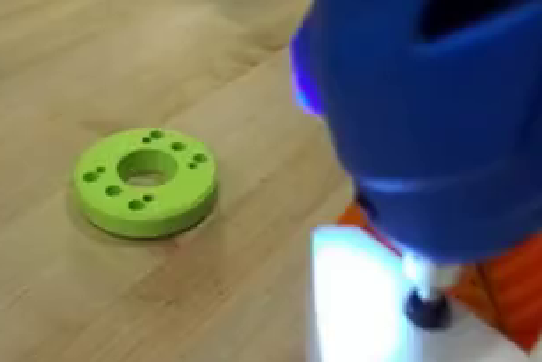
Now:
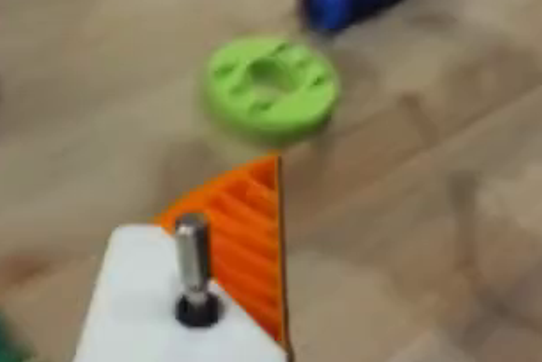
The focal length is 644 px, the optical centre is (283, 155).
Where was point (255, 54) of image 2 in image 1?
[124, 149]
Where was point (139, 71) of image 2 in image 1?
[0, 199]
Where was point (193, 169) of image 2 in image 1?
[78, 290]
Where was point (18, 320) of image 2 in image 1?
out of view
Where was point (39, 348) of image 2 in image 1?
out of view
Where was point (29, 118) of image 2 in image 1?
out of view
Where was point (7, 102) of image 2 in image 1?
out of view
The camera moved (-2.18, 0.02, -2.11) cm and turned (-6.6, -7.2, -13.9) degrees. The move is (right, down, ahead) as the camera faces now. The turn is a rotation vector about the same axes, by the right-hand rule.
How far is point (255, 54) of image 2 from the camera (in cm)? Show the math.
Same point in image 1: (124, 149)
Lens distortion: small
With the camera's turn undone = (124, 149) rotated by (6.6, 7.2, 13.9) degrees = (221, 48)
Parallax in x = 221 - 255 = -34 px
Pixels from centre = 221 - 283 = -62 px
Depth = (focal length × move right - pixels from centre × move ahead) / parallax = (644 × (-2.18) - (-62) × (-2.11)) / (-34) = (-1403.92 - 130.82) / (-34) = -1534.74 / (-34) = 45.1 cm
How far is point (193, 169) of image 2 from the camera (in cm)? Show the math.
Same point in image 1: (78, 290)
Lens distortion: small
With the camera's turn undone = (78, 290) rotated by (6.6, 7.2, 13.9) degrees = (149, 171)
Parallax in x = 149 - 193 = -44 px
Pixels from centre = 149 - 283 = -134 px
Depth = (focal length × move right - pixels from centre × move ahead) / parallax = (644 × (-2.18) - (-134) × (-2.11)) / (-44) = (-1403.92 - 282.74) / (-44) = -1686.66 / (-44) = 38.3 cm
